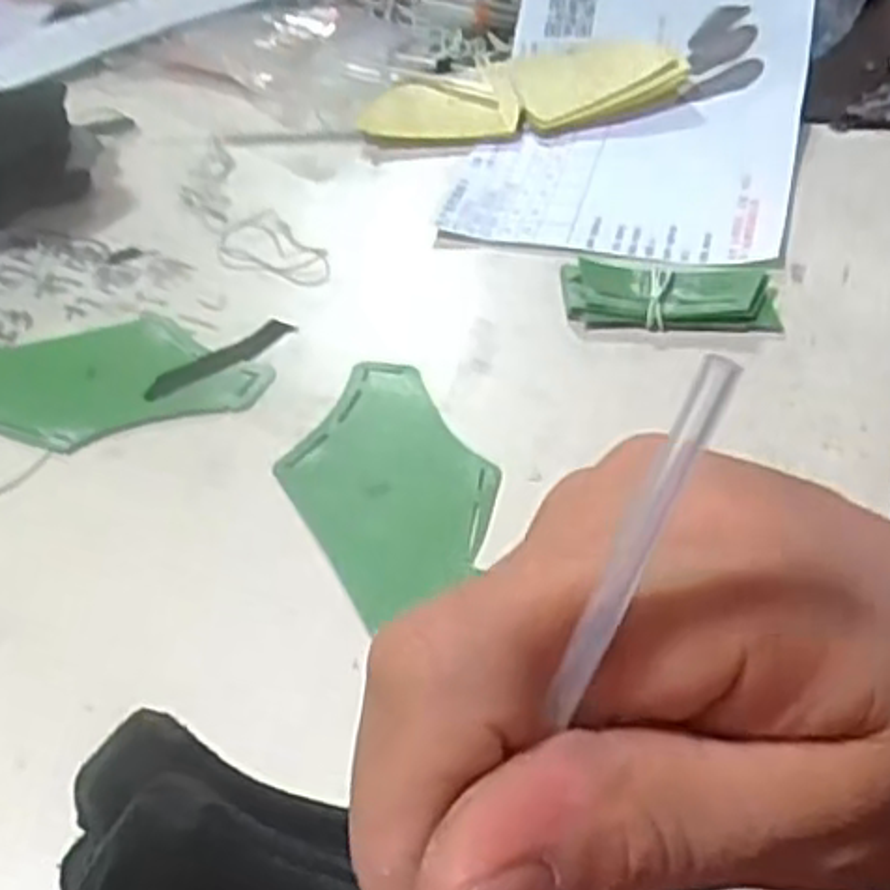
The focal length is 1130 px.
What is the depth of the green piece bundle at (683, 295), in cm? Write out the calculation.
Endpoints: (561, 292), (773, 300)
Physical span ~ 8.3 cm
Apparent span = sqrt((773 - 561)**2 + (300 - 292)**2) = 212 px
Distance from the camera = focal length * physical span / apparent span = 1130 * 8.3 / 212 = 44.2 cm
